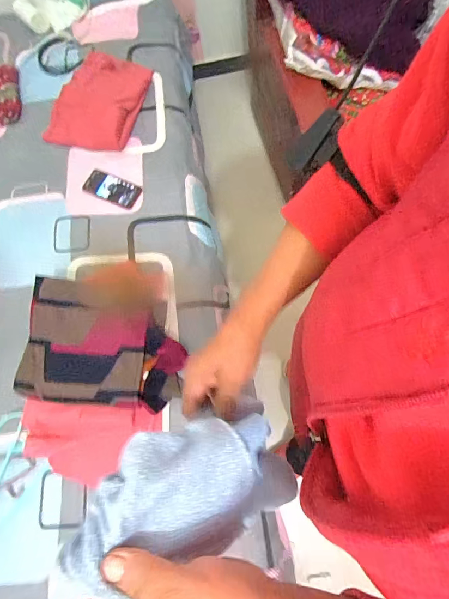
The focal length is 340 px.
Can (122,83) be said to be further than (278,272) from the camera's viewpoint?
Yes

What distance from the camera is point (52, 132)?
1.09 meters

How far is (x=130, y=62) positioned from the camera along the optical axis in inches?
43.20

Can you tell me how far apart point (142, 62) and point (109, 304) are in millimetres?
826

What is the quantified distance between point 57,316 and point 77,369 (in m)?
0.12

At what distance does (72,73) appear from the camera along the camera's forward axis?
109.9cm

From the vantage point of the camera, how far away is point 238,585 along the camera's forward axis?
21.1 centimetres

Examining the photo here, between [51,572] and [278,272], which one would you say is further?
[51,572]

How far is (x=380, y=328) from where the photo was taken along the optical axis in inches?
6.78

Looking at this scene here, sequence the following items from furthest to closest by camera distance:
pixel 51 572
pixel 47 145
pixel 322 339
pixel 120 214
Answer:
pixel 47 145, pixel 120 214, pixel 51 572, pixel 322 339

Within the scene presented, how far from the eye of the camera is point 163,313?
81.1 centimetres

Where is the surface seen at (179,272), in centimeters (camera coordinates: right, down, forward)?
(-11.4, -7.0, 86.6)

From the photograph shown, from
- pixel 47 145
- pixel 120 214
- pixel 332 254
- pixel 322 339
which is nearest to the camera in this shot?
pixel 322 339

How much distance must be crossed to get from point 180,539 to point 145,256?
718 mm

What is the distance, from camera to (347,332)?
198 millimetres

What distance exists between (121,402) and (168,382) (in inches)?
4.12

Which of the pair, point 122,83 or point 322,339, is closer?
point 322,339

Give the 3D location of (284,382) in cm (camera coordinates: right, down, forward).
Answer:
(21.4, 29.4, 121.6)

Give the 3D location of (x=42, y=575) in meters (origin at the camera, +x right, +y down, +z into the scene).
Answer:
(-0.356, 0.541, 0.718)

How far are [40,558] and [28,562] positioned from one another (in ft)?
0.08

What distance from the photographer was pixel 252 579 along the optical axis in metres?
0.22

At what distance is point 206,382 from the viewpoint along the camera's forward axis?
0.34 meters

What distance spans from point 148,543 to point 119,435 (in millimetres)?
566
